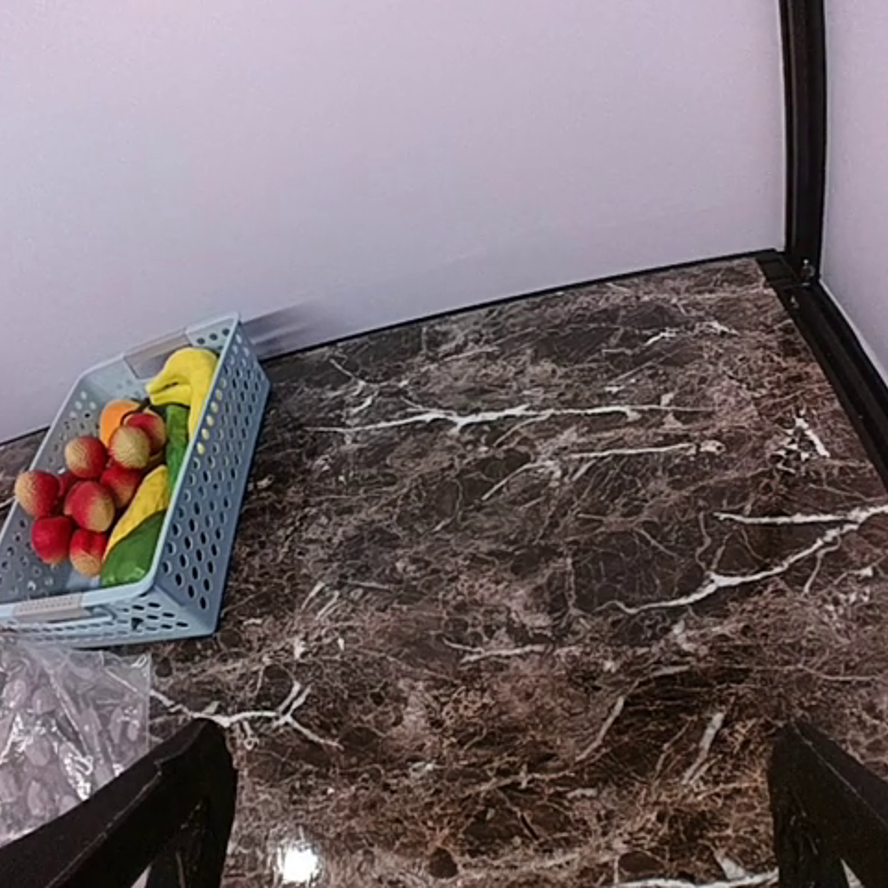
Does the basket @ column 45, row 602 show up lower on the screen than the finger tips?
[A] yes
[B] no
[B]
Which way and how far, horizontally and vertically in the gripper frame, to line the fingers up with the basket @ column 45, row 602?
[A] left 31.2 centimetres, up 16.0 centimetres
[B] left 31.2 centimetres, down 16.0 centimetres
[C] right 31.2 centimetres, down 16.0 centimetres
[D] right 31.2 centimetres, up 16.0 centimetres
[B]
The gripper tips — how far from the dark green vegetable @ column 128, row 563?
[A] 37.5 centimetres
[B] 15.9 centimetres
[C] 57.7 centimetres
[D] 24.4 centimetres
[A]
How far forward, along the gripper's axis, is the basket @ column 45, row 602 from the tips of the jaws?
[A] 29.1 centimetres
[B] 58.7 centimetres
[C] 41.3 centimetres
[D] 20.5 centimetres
[D]
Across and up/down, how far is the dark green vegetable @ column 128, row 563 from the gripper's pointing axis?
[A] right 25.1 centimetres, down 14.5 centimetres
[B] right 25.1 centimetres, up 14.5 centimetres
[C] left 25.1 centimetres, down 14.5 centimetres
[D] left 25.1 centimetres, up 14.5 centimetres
[C]
